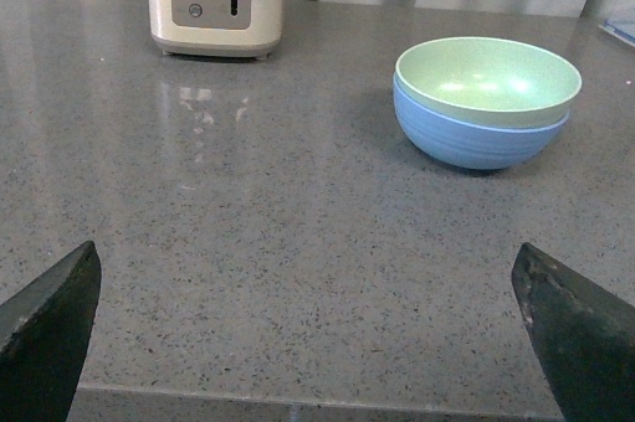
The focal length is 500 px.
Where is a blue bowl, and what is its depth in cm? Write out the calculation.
Pixel: (447, 139)
Edge pixels: (397, 114), (544, 146)
Size in pixels = sqrt((544 - 397)^2 + (146 - 114)^2) = 150 px
Physical size: about 10.6 cm
Depth = focal length * physical size / size in pixels = 500 * 10.6 / 150 = 35.3 cm
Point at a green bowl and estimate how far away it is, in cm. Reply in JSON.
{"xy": [486, 81], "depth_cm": 44.2}
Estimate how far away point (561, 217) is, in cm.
34.7
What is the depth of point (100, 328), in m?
0.26
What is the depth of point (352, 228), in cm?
32.8
